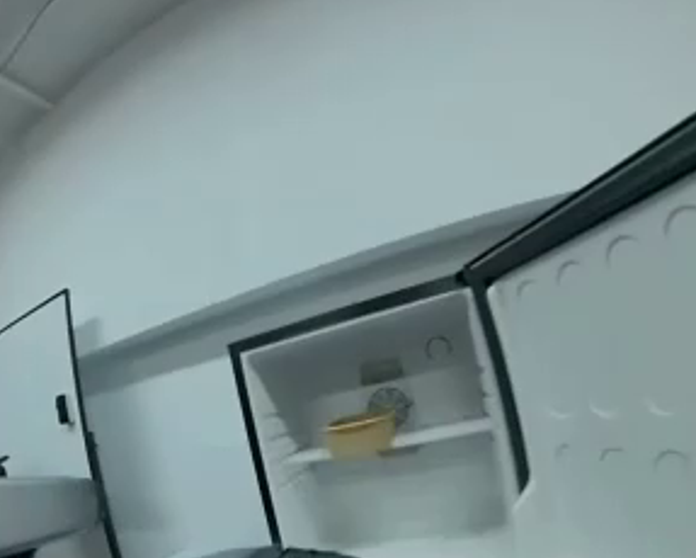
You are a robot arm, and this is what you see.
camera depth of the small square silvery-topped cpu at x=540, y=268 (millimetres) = small square silvery-topped cpu not visible
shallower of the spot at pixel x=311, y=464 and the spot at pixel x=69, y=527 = spot at pixel x=69, y=527
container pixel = x=360, y=433
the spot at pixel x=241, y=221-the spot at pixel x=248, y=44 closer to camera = spot at pixel x=241, y=221
